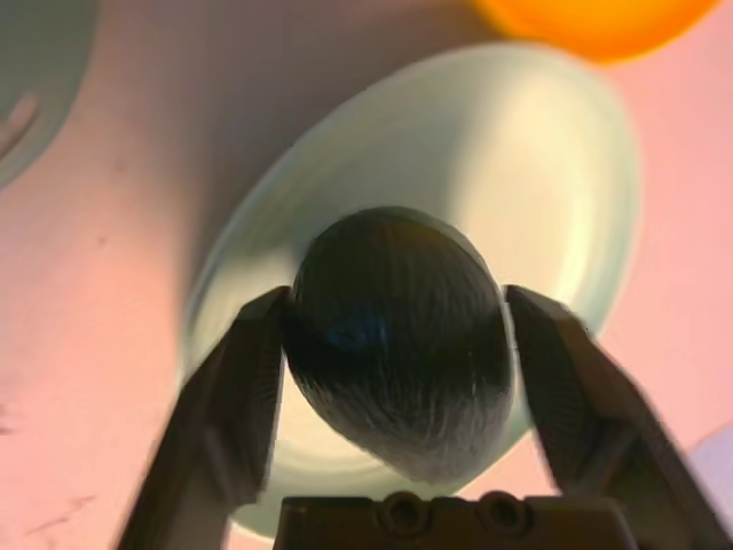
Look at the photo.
The range from the camera to the dark green avocado at (400,344) is 10 centimetres.
Straight-line distance, the spot at pixel (214,470) to the dark green avocado at (400,344): 4 centimetres.
From the lens, the mint green plate at (537,172) is about 17 centimetres away.
The spot at pixel (467,179) has a depth from the camera of 16 centimetres.
Relative to the camera, the spot at pixel (214,470) sits at a depth of 8 centimetres.
The segment joining the mint green plate at (537,172) and the spot at pixel (467,179) has a length of 3 centimetres.
